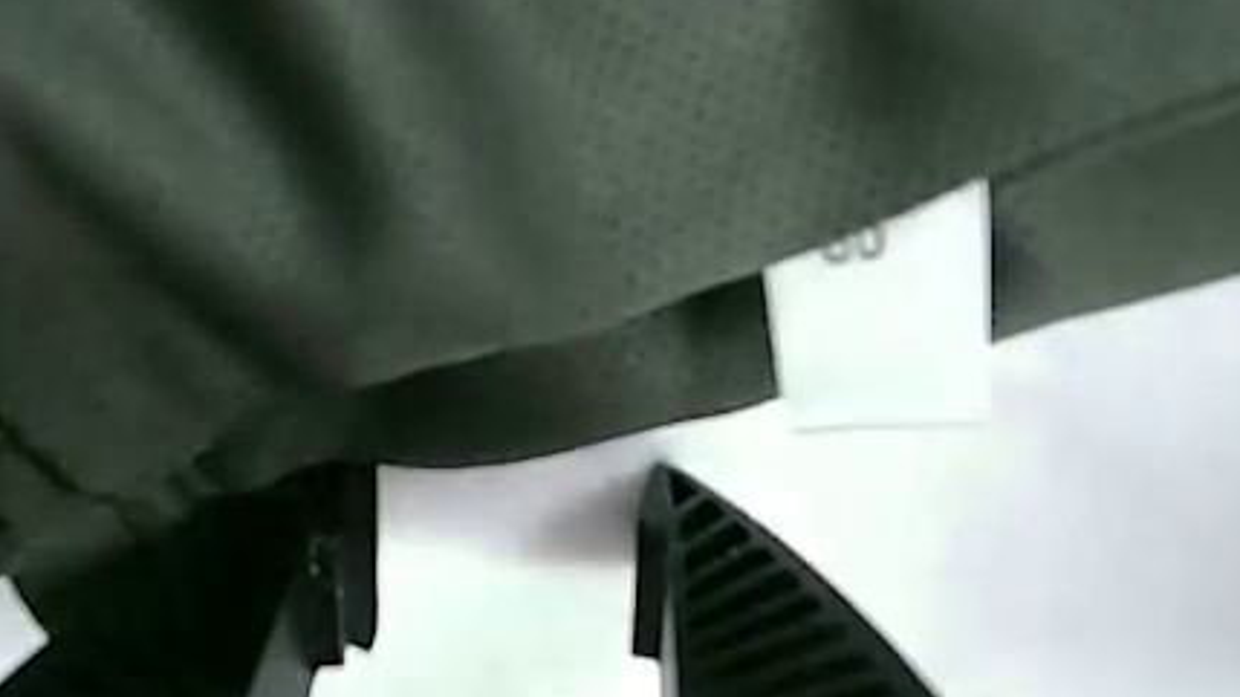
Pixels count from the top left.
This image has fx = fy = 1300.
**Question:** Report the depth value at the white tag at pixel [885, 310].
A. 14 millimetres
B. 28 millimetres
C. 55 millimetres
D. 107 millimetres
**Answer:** D

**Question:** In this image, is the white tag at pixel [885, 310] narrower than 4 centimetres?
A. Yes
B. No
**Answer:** A

